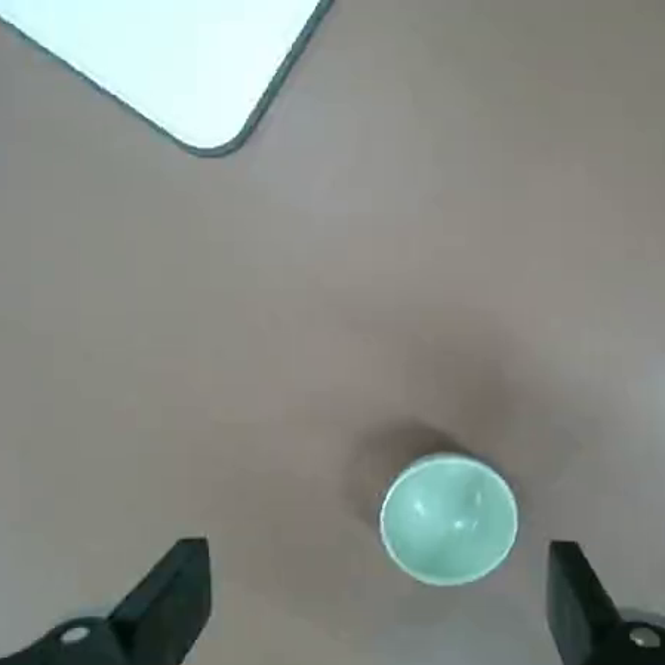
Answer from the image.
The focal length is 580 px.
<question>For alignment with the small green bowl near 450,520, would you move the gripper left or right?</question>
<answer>I'd say right.</answer>
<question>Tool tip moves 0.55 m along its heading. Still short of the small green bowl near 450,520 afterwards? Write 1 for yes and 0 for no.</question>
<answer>0</answer>
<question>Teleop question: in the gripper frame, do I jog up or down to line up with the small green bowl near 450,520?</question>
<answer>Shift down.</answer>
